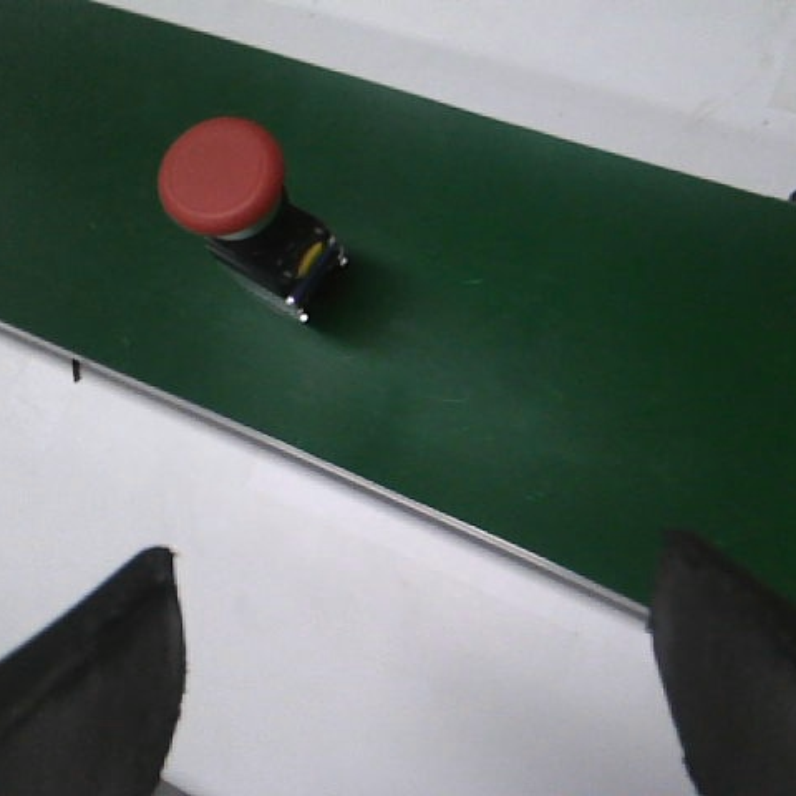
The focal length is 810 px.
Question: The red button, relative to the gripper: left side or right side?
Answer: Left

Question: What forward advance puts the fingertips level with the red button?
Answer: 126 millimeters

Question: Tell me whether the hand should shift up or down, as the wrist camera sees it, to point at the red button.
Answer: Up

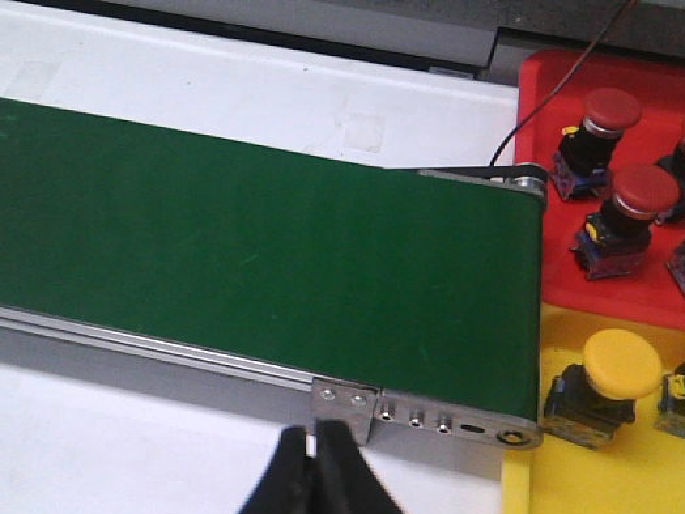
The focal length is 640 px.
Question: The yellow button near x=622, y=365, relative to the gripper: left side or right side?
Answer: Right

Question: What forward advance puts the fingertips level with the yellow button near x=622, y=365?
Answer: 187 millimeters

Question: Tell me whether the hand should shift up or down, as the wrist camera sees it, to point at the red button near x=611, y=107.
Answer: Up

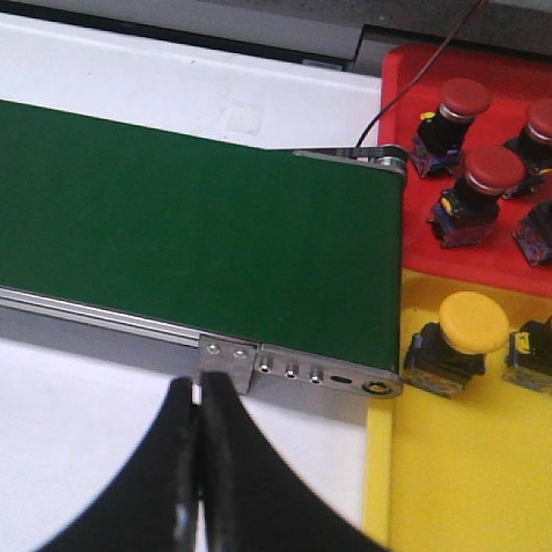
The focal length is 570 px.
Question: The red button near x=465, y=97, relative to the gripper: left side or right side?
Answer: Right

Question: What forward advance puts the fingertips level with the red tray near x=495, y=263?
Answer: 307 millimeters

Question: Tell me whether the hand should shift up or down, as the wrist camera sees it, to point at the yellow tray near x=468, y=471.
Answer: Down

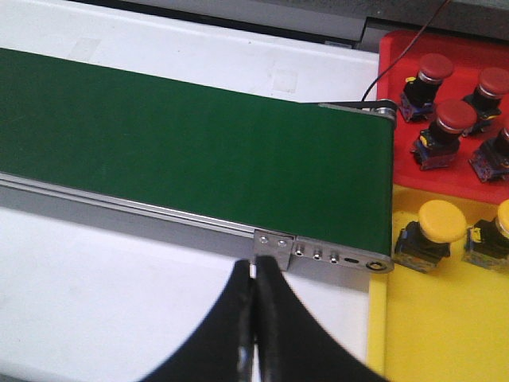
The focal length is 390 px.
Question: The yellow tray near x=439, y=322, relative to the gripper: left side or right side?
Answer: Right

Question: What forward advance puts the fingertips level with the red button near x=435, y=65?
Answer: 343 millimeters

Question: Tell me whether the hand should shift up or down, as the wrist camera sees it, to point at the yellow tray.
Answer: Down

